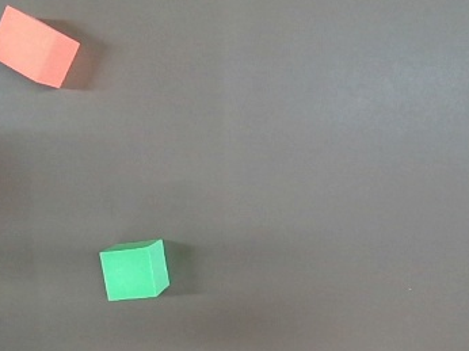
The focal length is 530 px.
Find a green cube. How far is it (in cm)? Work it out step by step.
Position in the image: (133, 264)
Edges: (103, 276), (166, 266)
Apparent size = sqrt((166 - 103)^2 + (276 - 266)^2) = 64 px
Actual size ≈ 7.5 cm
Depth = focal length * actual size / apparent size = 530 * 7.5 / 64 = 62.1 cm
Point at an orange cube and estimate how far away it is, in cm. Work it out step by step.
Position in the image: (37, 50)
Edges: (20, 72), (45, 24)
Apparent size = sqrt((45 - 20)^2 + (72 - 24)^2) = 54 px
Actual size ≈ 6.0 cm
Depth = focal length * actual size / apparent size = 530 * 6.0 / 54 = 58.9 cm
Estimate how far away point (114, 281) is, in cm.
62.5
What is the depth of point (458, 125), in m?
0.636
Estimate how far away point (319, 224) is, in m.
0.664
